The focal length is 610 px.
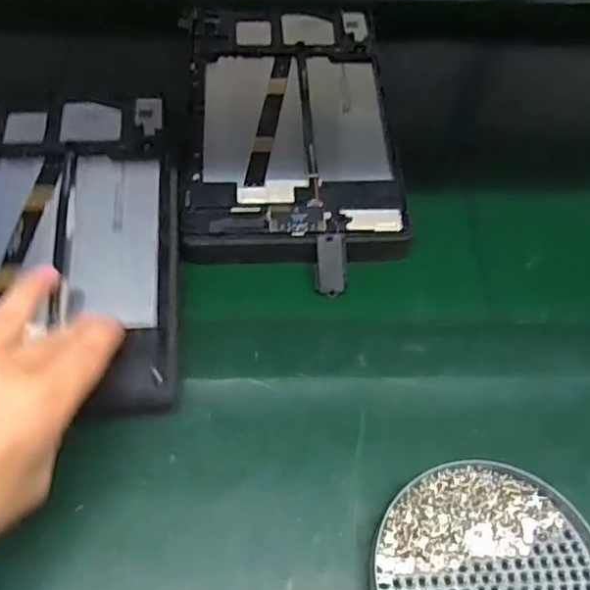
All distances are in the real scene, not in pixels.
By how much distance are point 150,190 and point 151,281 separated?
0.236ft

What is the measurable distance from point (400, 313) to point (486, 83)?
760mm

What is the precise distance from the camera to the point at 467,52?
1.026 meters

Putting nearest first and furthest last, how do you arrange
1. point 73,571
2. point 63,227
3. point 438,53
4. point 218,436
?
point 73,571, point 218,436, point 63,227, point 438,53

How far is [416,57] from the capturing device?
1.070 meters

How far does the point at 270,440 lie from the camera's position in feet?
1.110

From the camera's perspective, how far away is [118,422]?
1.109 feet

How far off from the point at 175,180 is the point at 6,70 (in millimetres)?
785

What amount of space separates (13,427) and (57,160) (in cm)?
22.8

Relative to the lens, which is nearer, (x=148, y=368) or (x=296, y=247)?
(x=148, y=368)

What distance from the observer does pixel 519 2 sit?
95.2 centimetres

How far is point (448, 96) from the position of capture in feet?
3.497

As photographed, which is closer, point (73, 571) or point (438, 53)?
point (73, 571)

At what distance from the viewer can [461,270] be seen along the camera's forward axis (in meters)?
0.416

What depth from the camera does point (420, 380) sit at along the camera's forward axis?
366mm

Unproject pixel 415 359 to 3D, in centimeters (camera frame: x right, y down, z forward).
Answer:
(7.3, 4.0, 37.4)

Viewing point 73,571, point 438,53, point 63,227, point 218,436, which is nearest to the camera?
point 73,571

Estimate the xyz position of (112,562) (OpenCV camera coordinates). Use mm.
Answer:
(-94, 137, 302)

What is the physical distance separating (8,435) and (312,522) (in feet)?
0.519

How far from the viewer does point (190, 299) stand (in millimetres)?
380

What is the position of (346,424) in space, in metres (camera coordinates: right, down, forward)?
(0.030, 0.075, 0.349)

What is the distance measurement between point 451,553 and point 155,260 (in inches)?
9.26

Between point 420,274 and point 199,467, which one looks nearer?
point 199,467
